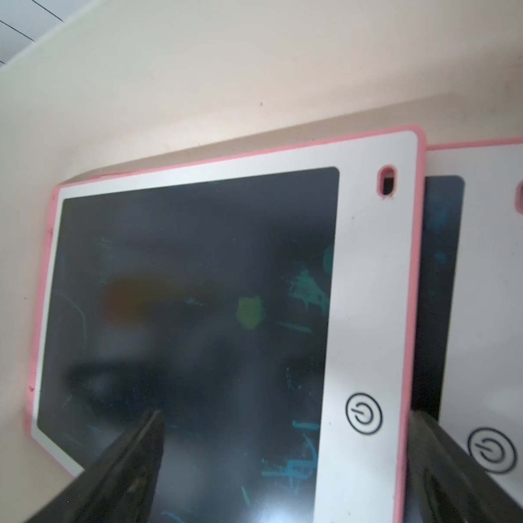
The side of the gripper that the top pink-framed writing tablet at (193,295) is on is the left.
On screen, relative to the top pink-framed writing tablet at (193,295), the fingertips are lower.
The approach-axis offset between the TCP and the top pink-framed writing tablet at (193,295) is 5.8 centimetres.
